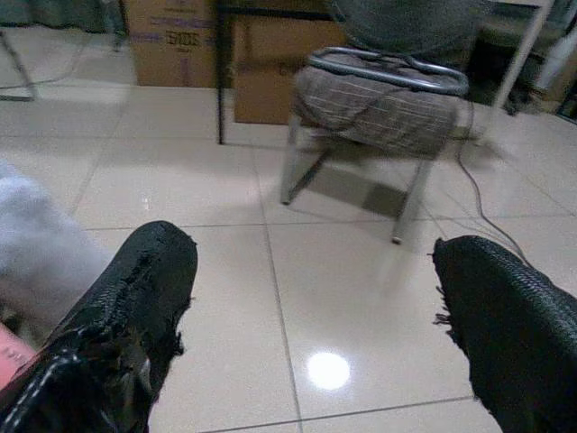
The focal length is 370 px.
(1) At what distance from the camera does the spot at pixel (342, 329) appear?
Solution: 83.4 cm
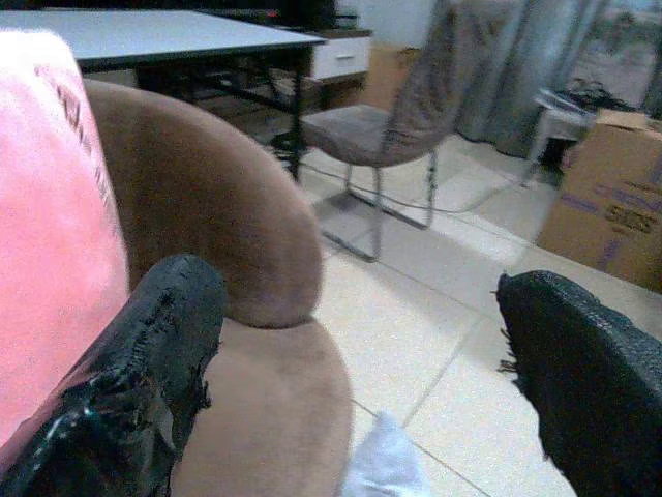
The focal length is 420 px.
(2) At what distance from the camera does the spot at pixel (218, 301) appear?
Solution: 9.9 cm
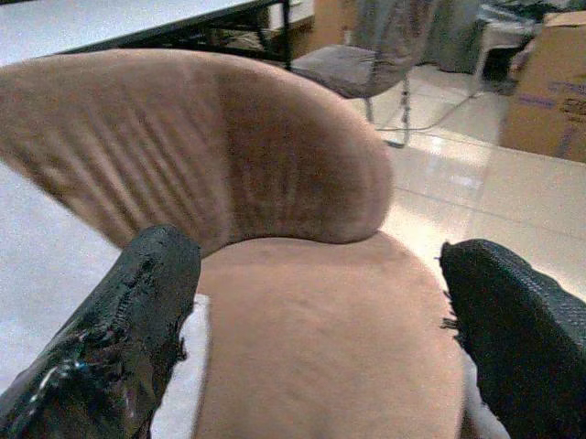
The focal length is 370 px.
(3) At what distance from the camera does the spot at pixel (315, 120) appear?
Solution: 67.4 cm
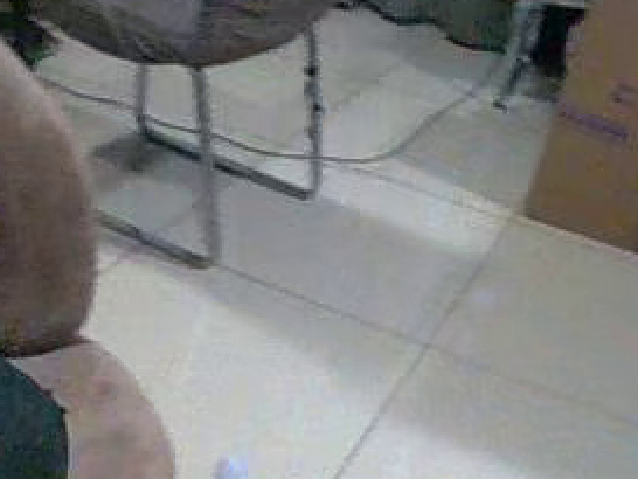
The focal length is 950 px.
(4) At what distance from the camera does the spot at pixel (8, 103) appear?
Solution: 79.3 cm
